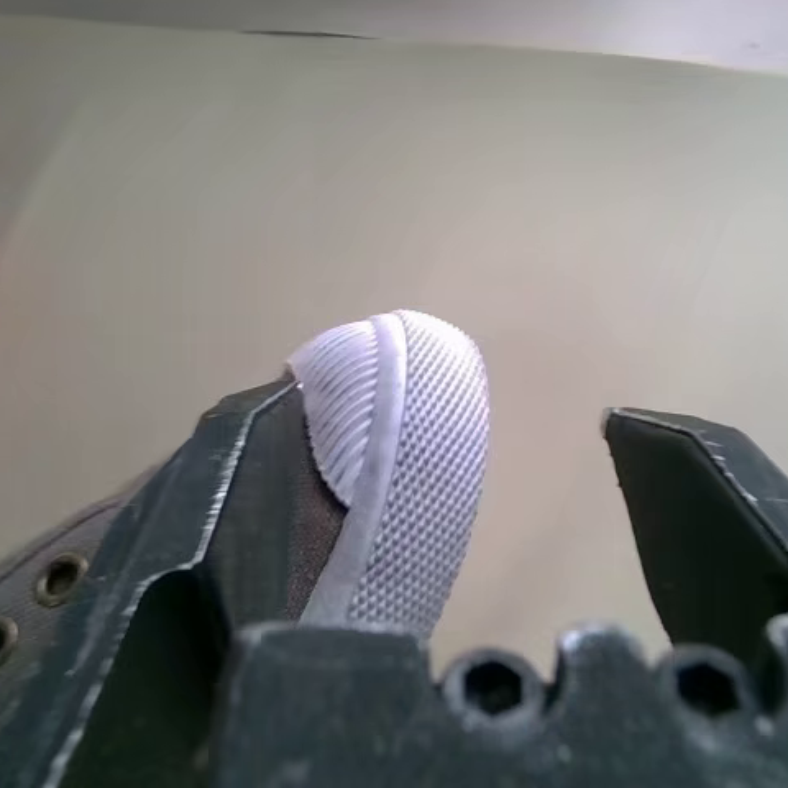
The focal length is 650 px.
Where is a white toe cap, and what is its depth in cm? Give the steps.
Pixel: (401, 444)
Endpoints: (322, 479), (483, 471)
Size in the image = sqrt((483 - 322)^2 + (479 - 471)^2) = 161 px
True size ≈ 2.6 cm
Depth = focal length * true size / size in the image = 650 * 2.6 / 161 = 10.5 cm
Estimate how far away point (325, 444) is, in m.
0.102
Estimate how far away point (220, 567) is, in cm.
6.3
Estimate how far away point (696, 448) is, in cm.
7.5
